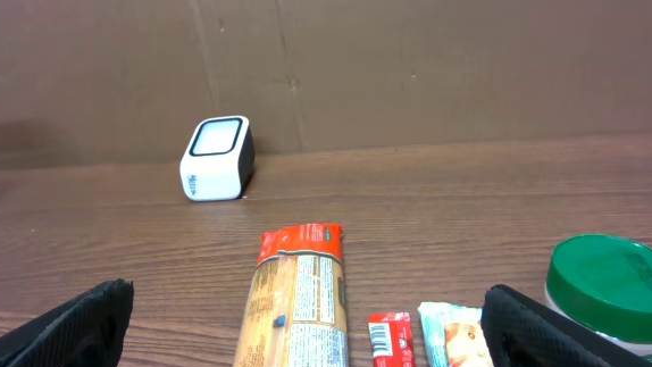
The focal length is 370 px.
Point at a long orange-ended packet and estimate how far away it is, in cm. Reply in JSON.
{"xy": [292, 340], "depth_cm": 26.3}
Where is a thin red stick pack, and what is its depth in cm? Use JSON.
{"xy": [391, 327], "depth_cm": 28.8}
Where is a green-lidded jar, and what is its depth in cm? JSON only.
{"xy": [610, 281], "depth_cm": 21.0}
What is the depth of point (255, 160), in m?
0.65
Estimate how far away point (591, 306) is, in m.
0.20
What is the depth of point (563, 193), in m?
0.42
